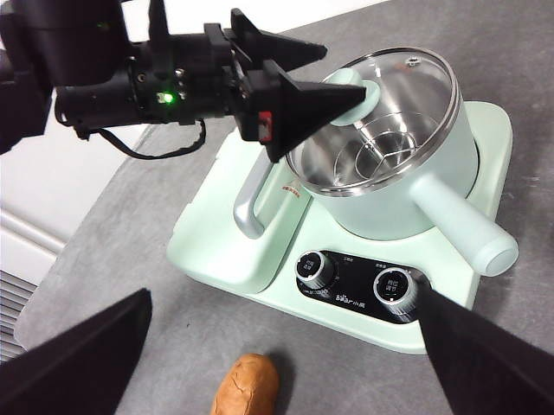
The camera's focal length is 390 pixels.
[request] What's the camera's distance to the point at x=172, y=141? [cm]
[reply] 85.7 cm
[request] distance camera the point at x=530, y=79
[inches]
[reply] 17.3 in
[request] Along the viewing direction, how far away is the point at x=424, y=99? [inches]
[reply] 12.7 in
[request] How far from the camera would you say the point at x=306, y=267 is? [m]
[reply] 0.372 m
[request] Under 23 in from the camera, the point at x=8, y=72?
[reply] yes
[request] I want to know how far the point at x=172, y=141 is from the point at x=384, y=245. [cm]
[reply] 62.5 cm
